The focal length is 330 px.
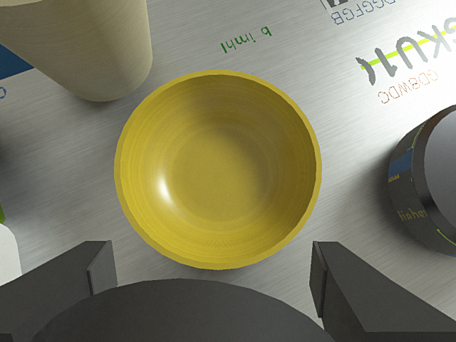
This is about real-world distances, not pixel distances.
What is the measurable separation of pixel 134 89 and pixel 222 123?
0.06 m

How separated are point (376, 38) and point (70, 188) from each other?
0.707ft

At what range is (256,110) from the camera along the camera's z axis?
0.19 metres

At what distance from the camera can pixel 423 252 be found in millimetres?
186

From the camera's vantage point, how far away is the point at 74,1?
12.0 centimetres

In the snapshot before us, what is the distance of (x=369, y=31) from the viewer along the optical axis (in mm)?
222

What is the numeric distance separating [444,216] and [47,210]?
0.21 m

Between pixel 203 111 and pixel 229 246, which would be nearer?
pixel 229 246

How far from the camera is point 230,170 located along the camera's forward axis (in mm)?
193

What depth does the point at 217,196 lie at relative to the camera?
18.9cm

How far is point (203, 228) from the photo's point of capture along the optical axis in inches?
7.17

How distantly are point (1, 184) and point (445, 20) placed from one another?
0.991 ft

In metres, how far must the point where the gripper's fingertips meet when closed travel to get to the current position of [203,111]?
0.11

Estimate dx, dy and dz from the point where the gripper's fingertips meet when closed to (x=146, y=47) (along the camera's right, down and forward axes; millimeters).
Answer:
(-40, -98, 76)

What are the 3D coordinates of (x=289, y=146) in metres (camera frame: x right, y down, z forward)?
(0.035, -0.013, 0.187)

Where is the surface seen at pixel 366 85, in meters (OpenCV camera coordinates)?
(0.091, -0.056, 0.212)

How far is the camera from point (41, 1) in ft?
0.37

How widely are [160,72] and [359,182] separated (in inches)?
5.52

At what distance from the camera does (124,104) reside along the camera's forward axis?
207 millimetres

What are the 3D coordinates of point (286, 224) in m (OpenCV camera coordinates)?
(0.030, 0.028, 0.169)
